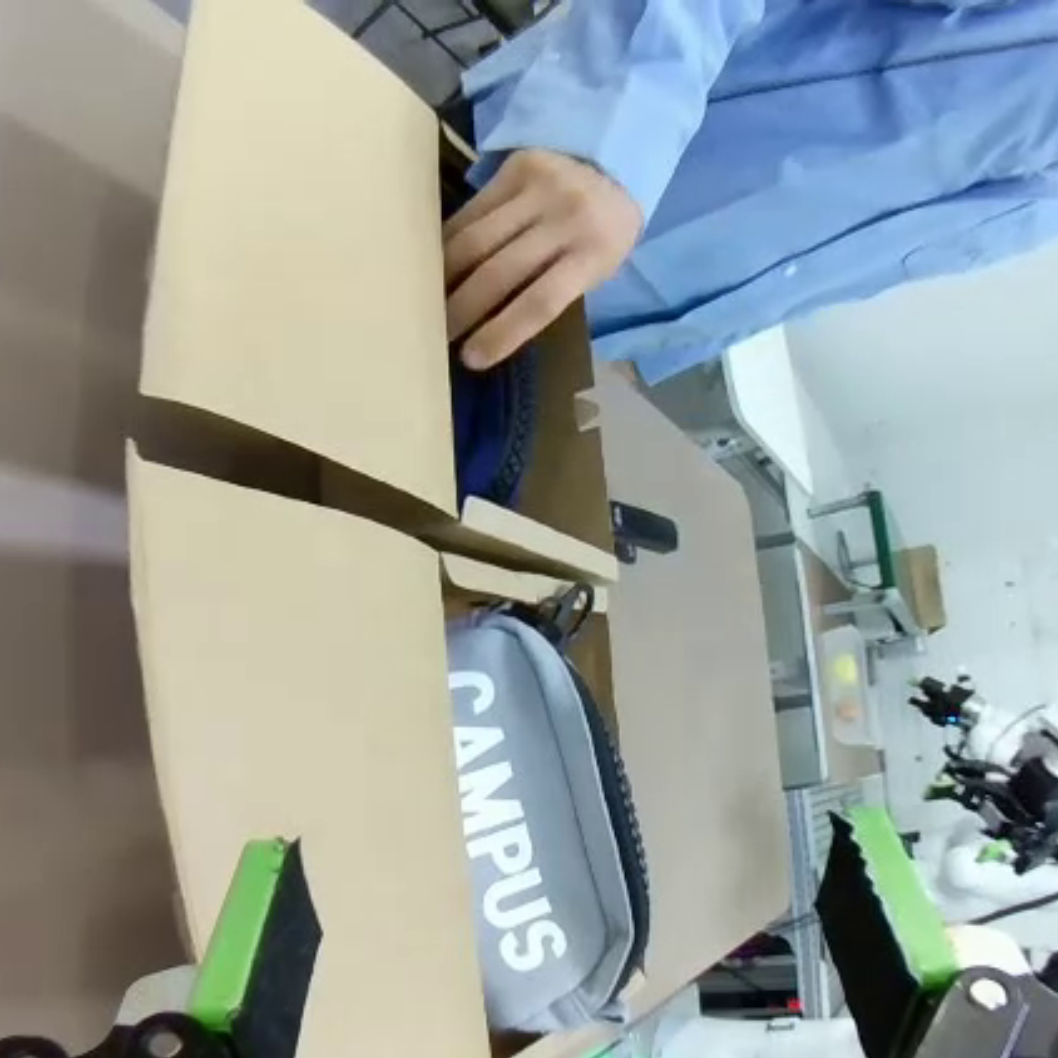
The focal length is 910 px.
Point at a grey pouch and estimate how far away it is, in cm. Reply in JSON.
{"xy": [537, 853], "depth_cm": 40.3}
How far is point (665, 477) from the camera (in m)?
0.961
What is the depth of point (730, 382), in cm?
142.5
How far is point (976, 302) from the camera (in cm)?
254.8
